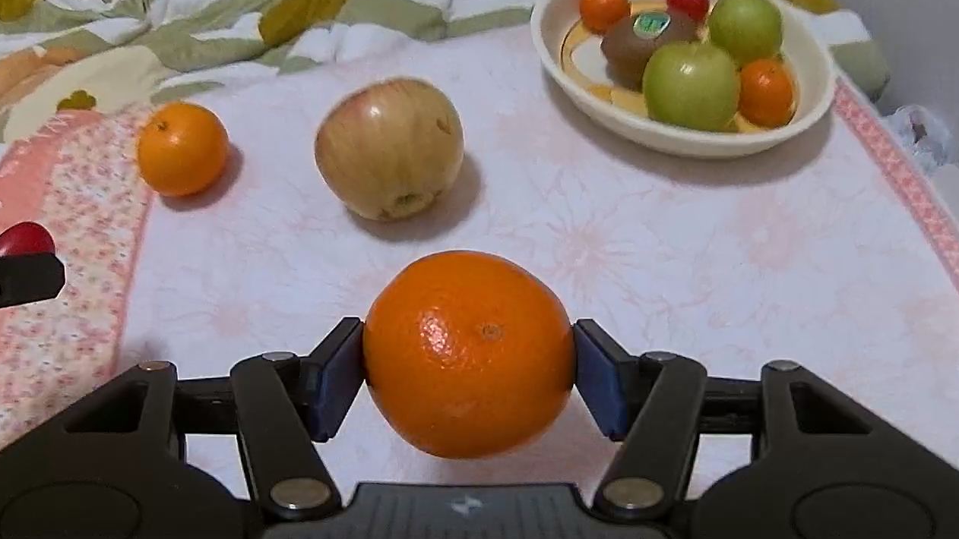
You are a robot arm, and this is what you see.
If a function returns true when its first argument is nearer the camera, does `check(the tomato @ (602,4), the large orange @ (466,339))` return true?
No.
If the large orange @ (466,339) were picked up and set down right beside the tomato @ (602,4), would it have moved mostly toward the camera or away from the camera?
Away from the camera.
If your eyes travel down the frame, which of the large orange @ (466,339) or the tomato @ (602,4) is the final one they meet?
The large orange.
